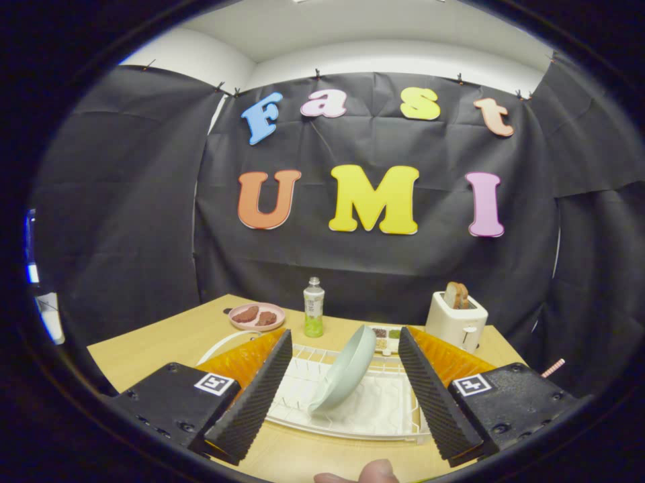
Depth estimate for the surface at 234,159, please. In centimetres, please. Leave out the unit. Answer: 97
How far away does the surface at 203,117 sit from the point where this was shot, in centimetres? Leave out the unit. Answer: 89
How far is the surface at 483,345 from me, looking through this camera, in centimetres? Leave out the unit. Answer: 45
Depth-wise, how much farther is the surface at 255,135 than the surface at 330,345, in centimetres? Leave out the unit. Answer: 38
